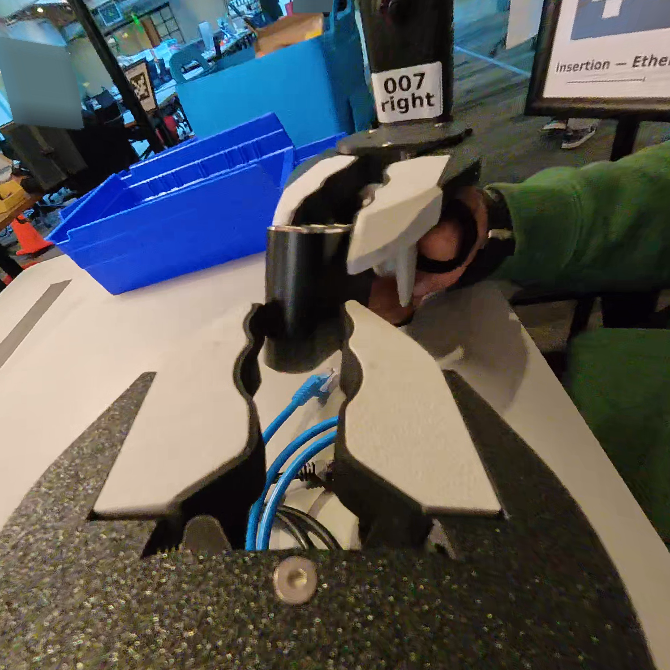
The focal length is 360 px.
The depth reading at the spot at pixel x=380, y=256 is 0.14 metres.
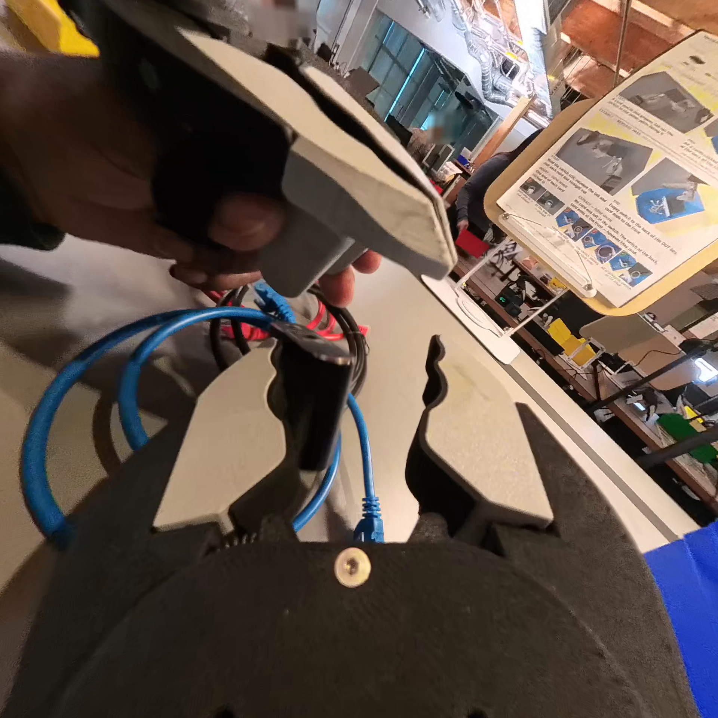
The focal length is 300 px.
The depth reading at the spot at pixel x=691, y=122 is 0.46 metres.
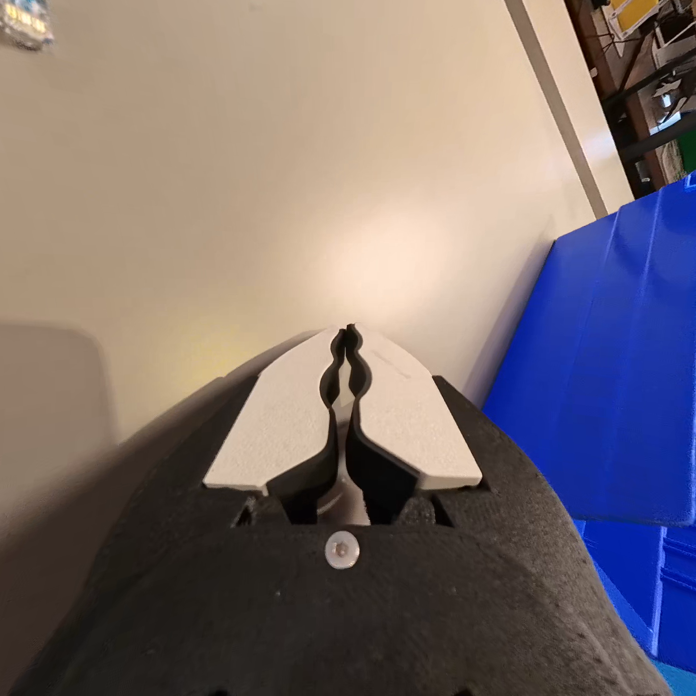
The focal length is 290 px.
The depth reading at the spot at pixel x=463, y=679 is 0.04 metres.
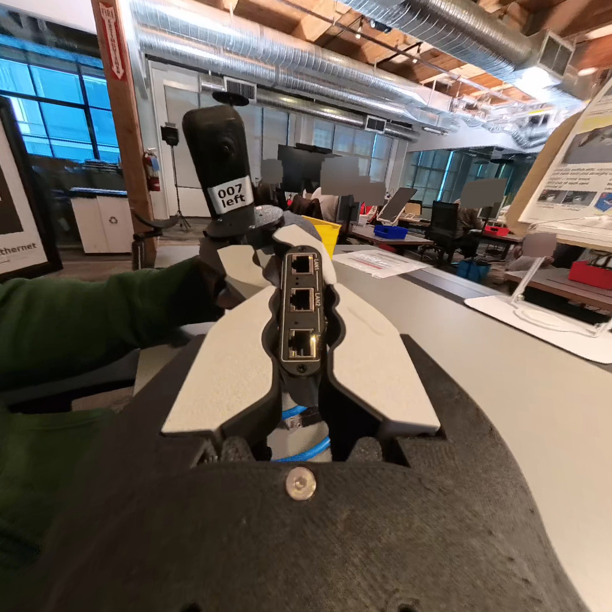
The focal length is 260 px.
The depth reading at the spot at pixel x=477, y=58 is 3.01 metres.
